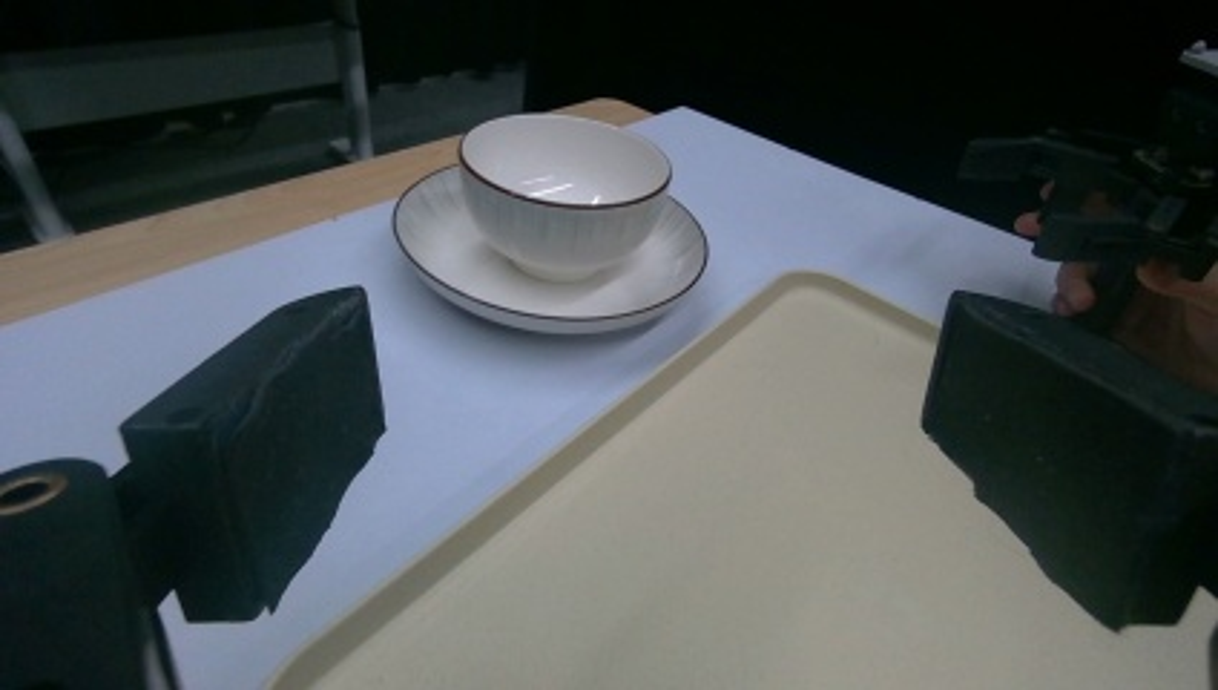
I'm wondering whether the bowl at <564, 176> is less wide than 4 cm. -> no
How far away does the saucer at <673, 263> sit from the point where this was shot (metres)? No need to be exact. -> 0.37 m from the camera.
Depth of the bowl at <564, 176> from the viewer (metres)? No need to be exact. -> Roughly 0.38 m from the viewpoint.
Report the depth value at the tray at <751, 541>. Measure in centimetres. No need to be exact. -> 25 cm or so.
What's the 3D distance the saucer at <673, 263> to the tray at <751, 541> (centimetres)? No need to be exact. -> 18 cm
